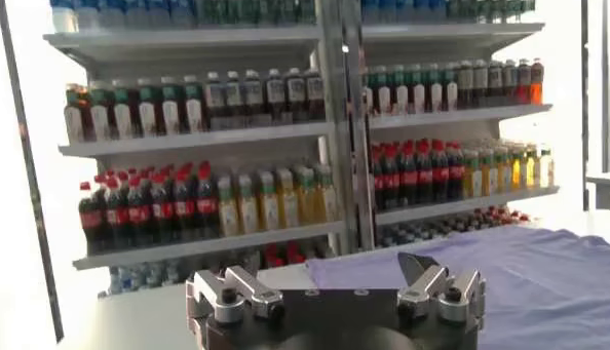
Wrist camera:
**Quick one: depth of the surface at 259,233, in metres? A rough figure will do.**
approx. 1.17 m

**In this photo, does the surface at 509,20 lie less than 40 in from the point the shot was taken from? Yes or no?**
no

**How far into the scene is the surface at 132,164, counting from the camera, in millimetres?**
approx. 1388 mm

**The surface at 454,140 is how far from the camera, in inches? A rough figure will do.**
approx. 67 in

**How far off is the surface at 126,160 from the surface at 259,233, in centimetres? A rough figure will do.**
approx. 66 cm

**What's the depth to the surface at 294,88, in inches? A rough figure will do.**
approx. 48 in

